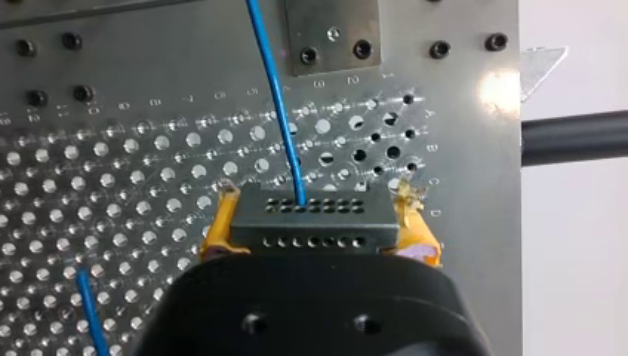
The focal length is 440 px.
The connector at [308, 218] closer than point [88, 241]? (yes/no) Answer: yes
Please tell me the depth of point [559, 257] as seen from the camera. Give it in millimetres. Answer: From the lens, point [559, 257] is about 313 mm away.
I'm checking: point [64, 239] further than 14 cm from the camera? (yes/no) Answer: yes
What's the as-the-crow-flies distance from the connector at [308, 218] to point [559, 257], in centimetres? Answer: The vector from the connector at [308, 218] to point [559, 257] has a length of 26.7 cm.
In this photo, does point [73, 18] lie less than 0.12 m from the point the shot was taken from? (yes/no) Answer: no
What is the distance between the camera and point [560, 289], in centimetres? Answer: In this image, the depth of point [560, 289] is roughly 31.7 cm.
